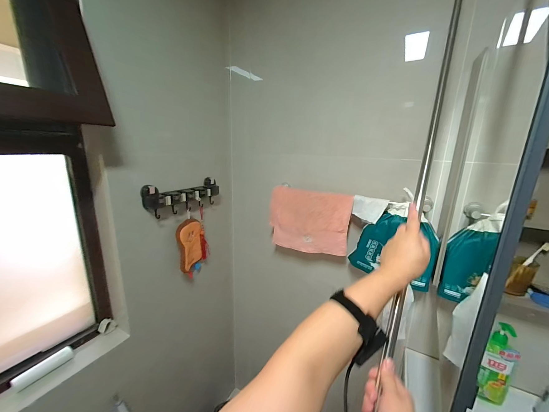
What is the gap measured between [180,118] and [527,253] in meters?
1.309

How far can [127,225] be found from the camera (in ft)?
2.535

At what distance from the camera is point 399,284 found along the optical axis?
37.9cm

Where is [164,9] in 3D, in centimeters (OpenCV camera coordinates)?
(-40.4, -72.6, 85.4)

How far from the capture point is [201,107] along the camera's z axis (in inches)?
42.57

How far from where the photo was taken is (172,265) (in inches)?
38.64

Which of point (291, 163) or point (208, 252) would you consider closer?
point (208, 252)

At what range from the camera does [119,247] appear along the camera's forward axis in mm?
767

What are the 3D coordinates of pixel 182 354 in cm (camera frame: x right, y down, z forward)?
(-40.7, 65.7, 102.2)

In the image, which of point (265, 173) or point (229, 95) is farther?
point (265, 173)

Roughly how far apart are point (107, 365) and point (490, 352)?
1289mm

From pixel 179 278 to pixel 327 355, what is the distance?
0.875 metres

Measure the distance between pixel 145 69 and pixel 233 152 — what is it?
1.709 feet

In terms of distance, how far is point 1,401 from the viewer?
0.616m

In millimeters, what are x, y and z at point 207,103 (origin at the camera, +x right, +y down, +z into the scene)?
(-319, -493, 1109)

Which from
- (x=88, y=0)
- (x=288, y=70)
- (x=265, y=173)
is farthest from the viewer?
(x=265, y=173)

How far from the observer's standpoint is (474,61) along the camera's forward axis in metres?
0.696

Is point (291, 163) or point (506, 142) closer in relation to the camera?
point (506, 142)

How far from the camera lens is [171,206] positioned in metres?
0.897

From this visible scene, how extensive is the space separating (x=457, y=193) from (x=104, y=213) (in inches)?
44.90

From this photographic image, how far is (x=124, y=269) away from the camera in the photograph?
0.804 metres

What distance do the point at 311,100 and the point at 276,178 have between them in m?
0.450

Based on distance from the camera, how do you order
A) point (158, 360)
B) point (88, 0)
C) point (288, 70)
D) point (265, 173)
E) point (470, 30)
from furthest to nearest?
point (265, 173) > point (288, 70) > point (158, 360) > point (470, 30) > point (88, 0)
